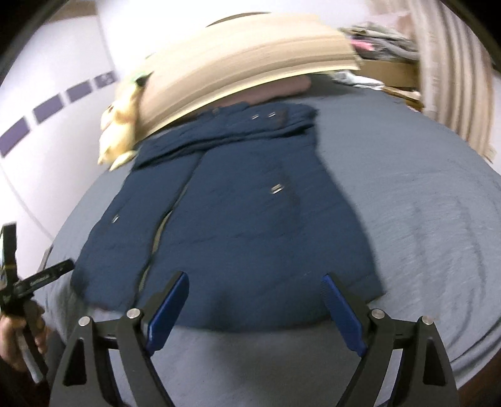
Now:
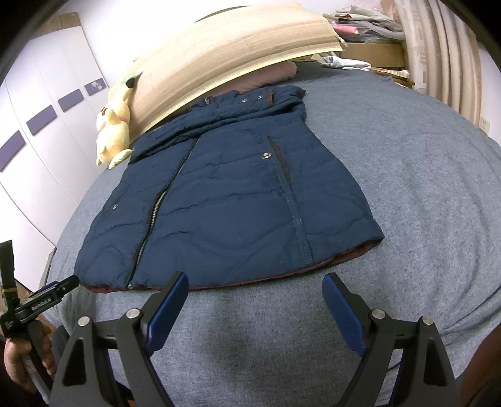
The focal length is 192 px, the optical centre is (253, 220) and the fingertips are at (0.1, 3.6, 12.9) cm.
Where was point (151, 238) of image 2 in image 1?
[154, 268]
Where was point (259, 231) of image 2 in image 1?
[263, 282]
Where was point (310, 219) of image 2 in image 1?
[315, 272]
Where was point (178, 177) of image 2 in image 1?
[183, 197]
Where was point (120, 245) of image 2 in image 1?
[120, 267]
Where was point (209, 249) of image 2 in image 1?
[214, 292]
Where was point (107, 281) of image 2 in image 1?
[107, 304]
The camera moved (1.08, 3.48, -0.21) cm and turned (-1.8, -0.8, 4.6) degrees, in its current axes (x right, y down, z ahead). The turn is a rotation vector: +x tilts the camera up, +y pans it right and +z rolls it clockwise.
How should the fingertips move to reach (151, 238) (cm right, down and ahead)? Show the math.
Match in image 1: (154, 268)
Lens distortion: too large to triangulate
Depth by eye ≈ 19.4 cm
Right of the camera ≈ -11.4 cm
Down from the camera ≈ 2.0 cm
From the fingertips = (right, down, depth) − fingertips = (-11.4, 2.0, 19.4) − (0.1, 3.6, 12.9) = (-11.5, -1.6, 6.5) cm
Between the fingers? no
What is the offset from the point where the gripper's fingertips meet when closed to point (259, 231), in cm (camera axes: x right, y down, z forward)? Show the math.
Match in image 1: (263, 282)
Lens distortion: small
With the camera's turn undone = (263, 282) rotated by (1.8, 0.8, -4.6) degrees = (270, 274)
Shift in y = 274 − 231 = 43 px
Pixels from centre = 274 − 220 = 54 px
Depth = (focal length × move down − pixels from centre × move ahead) ÷ shift = (192 × 3.48 − 54 × (-0.21)) ÷ 43 = (668.16 − (-11.34)) ÷ 43 = 679.5 ÷ 43 = 15.8 cm
Right of the camera = (x − centre x) × depth ÷ focal length = (259 − 253) × 15.8 ÷ 192 = 0.5 cm
Down from the camera = (y − centre y) × depth ÷ focal length = (231 − 220) × 15.8 ÷ 192 = 0.9 cm
From the fingertips = (right, down, depth) − fingertips = (0.5, 0.9, 15.8) − (0.1, 3.6, 12.9) = (0.4, -2.7, 2.9) cm
Between the fingers? no
